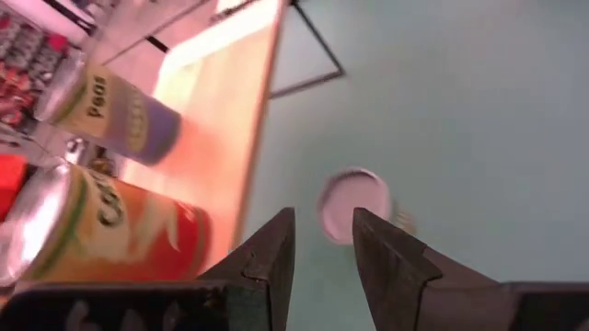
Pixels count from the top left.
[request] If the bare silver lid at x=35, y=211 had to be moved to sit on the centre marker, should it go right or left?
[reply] right
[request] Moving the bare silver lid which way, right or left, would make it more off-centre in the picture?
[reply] left
